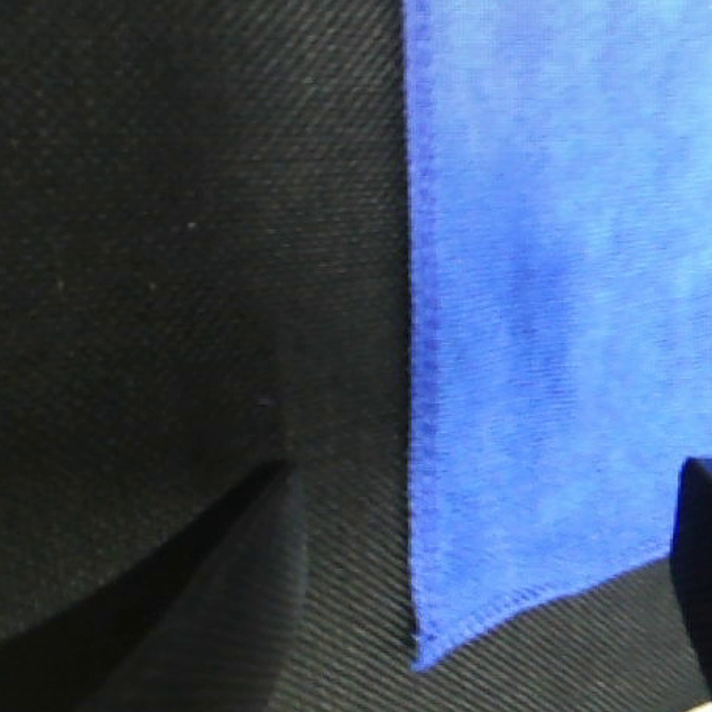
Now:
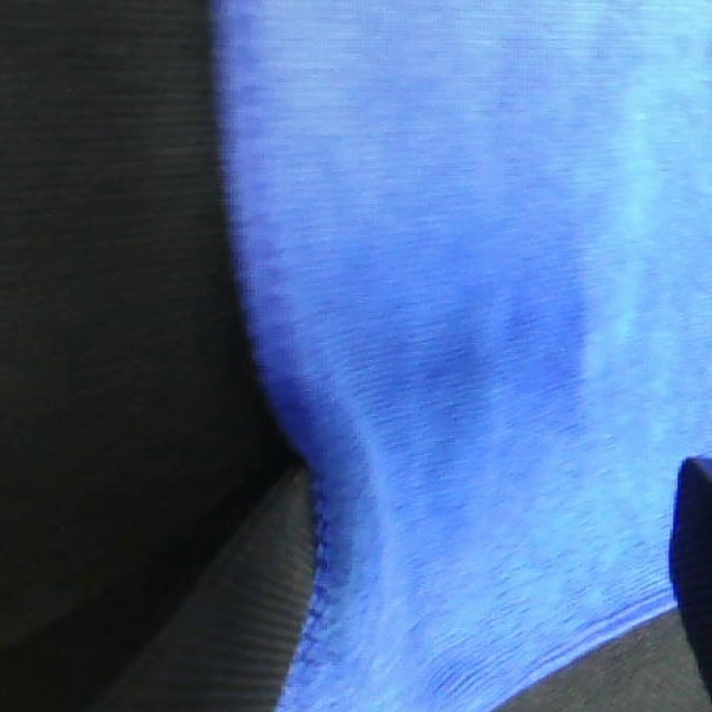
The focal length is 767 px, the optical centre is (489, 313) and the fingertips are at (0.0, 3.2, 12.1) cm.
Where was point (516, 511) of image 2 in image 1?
[617, 406]
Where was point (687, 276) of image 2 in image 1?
out of view
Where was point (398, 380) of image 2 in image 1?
[524, 274]
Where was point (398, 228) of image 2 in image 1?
[525, 148]
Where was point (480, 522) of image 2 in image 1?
[588, 409]
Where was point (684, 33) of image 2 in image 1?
out of view
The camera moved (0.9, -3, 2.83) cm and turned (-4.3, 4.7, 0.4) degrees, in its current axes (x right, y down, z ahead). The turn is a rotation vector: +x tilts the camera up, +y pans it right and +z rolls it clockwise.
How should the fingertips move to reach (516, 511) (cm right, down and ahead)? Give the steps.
Same point in image 1: (617, 406)
Lens distortion: small
With the camera's turn undone = (617, 406) rotated by (4.3, -4.7, -0.4) degrees = (553, 347)
Disparity in y = 347 − 511 = -164 px
Pixels from centre = 347 − 313 = 34 px
Depth = (focal length × move down − pixels from centre × move ahead) / disparity = (767 × (-3) − 34 × 2.83) / (-164) = (-2301 − 96.22) / (-164) = -2397.22 / (-164) = 14.6 cm
Right of the camera = (x − centre x) × depth / focal length = (516 − 489) × 14.6 / 767 = 0.5 cm
Down from the camera = (y − centre y) × depth / focal length = (511 − 313) × 14.6 / 767 = 3.8 cm
From the fingertips = (right, down, depth) − fingertips = (0.5, 3.8, 14.6) − (0.0, 3.2, 12.1) = (0.5, 0.6, 2.5) cm
Would closing now pinch that exact spot? no
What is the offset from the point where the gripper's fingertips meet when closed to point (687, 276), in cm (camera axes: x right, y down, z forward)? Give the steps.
Same point in image 1: out of view, so can't triangulate
Depth by eye ≈ 16.3 cm
Right of the camera = (x − centre x) × depth / focal length = (687 − 489) × 16.3 / 767 = 4.2 cm
Down from the camera = (y − centre y) × depth / focal length = (276 − 313) × 16.3 / 767 = -0.8 cm
From the fingertips = (right, down, depth) − fingertips = (4.2, -0.8, 16.3) − (0.0, 3.2, 12.1) = (4.2, -4.0, 4.2) cm
Would closing now pinch that exact spot? no
